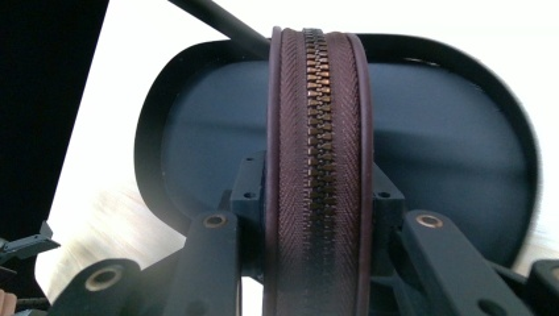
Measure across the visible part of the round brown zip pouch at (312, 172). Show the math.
Physical size ≈ 2.6 cm
Endpoints: (266, 171), (370, 174)
Size in pixels = sqrt((370 - 266)^2 + (174 - 171)^2) = 104 px
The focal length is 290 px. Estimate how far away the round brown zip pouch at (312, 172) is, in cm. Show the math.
Distance = focal length * physical size / size in pixels = 290 * 2.6 / 104 = 7.2 cm
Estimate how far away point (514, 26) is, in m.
0.139
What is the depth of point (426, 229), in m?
0.068
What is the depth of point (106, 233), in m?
0.339
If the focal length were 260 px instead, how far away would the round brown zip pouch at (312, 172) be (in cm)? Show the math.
Distance = focal length * physical size / size in pixels = 260 * 2.6 / 104 = 6.5 cm
